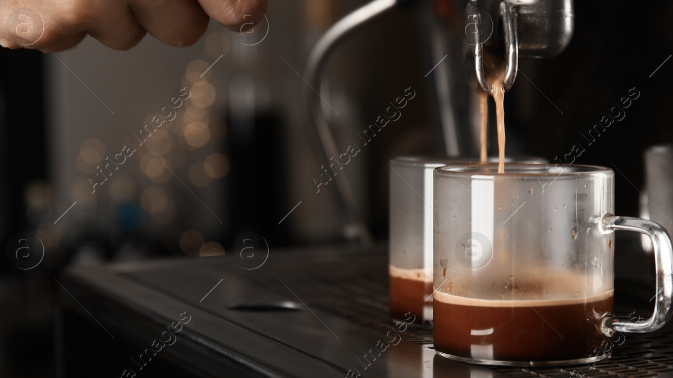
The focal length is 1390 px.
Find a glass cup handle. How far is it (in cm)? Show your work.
Position in the image: (659, 275)
Edge pixels: (645, 220), (648, 331)
Span in the image = sqrt((648 - 645)**2 + (331 - 220)**2) = 111 px
Real span ~ 4.0 cm
Depth = focal length * real span / span in the image = 1390 * 4.0 / 111 = 50.1 cm
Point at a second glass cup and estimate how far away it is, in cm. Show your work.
Position in the image: (534, 265)
Edge pixels: (435, 243), (672, 294)
Span in the image = sqrt((672 - 435)**2 + (294 - 243)**2) = 242 px
Real span ~ 8.7 cm
Depth = focal length * real span / span in the image = 1390 * 8.7 / 242 = 50.0 cm
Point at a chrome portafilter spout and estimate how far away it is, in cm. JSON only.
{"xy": [526, 21], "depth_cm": 53.0}
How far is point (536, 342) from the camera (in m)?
0.497
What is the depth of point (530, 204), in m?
0.496
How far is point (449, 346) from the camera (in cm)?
50.8
